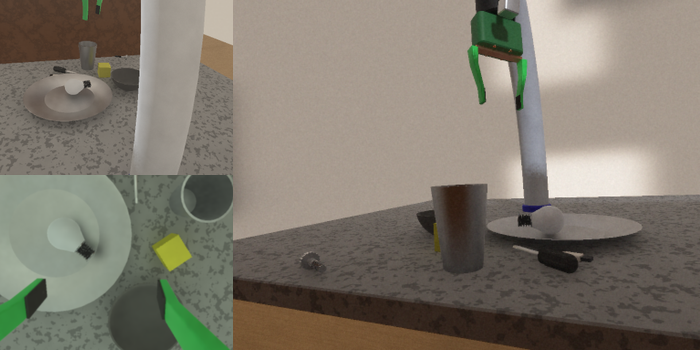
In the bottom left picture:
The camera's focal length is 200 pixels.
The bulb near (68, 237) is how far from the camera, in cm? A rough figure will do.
It's about 32 cm away.
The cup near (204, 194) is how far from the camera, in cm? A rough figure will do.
It's about 32 cm away.
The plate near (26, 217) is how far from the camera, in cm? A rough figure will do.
It's about 36 cm away.
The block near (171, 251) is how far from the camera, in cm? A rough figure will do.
It's about 33 cm away.
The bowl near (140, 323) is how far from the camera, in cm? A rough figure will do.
It's about 40 cm away.
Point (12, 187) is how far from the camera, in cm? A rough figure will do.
It's about 35 cm away.
